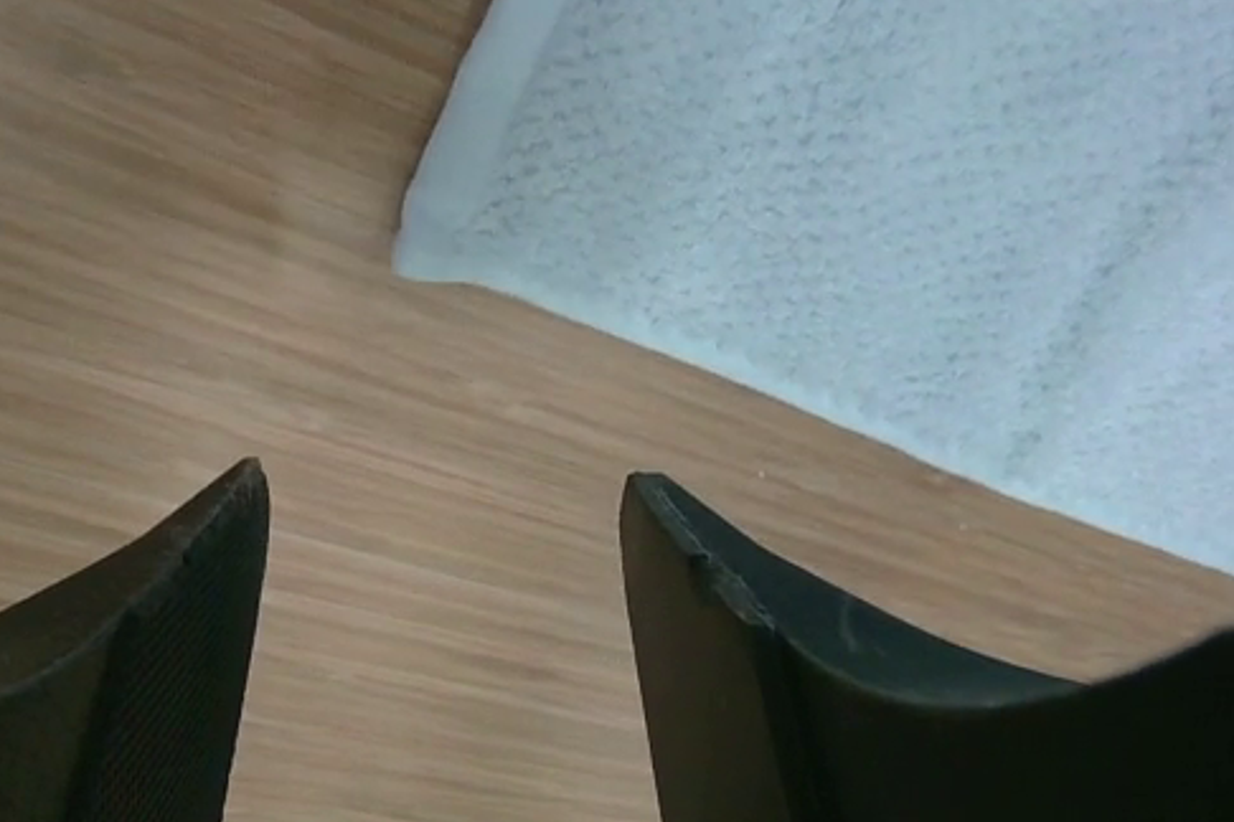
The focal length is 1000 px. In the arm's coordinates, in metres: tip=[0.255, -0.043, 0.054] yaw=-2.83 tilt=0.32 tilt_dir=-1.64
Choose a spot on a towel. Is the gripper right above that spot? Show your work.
Towel: at (813, 115)
Spot straight below the gripper: (423, 331)
Gap right in the picture ≈ 0.068 m
Gap up in the picture ≈ 0.040 m
Picture right, in the arm's axes = (cos(yaw), sin(yaw)) = (cos(-2.83), sin(-2.83)) = (-0.952, -0.307)
Picture up, in the arm's axes = (-sin(yaw), cos(yaw)) = (0.307, -0.952)
Move = gap right * picture right + gap up * picture up = 0.068 * (-0.952, -0.307) + 0.040 * (0.307, -0.952) = (-0.052, -0.059) m
Goal = tip + move = (0.255, -0.043) + (-0.052, -0.059) = (0.203, -0.102) m
Distance to move = sqrt((-0.052)^2 + (-0.059)^2) = 0.079 m
Lined up (within 0.02 m)? 0.079 >= 0.02, so no
